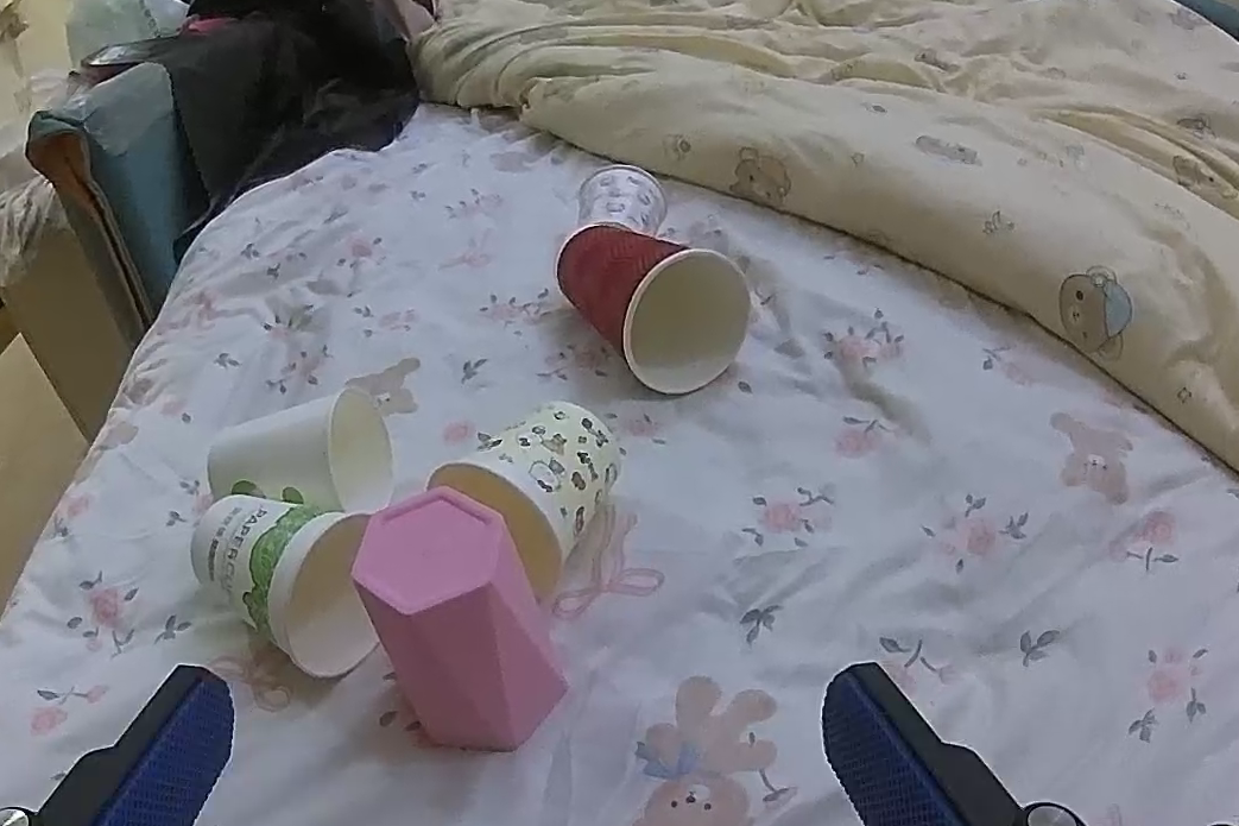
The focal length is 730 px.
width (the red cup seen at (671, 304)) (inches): 3.0
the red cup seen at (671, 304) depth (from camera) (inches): 15.8
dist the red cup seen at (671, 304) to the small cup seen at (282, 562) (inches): 9.9
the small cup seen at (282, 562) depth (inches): 11.0
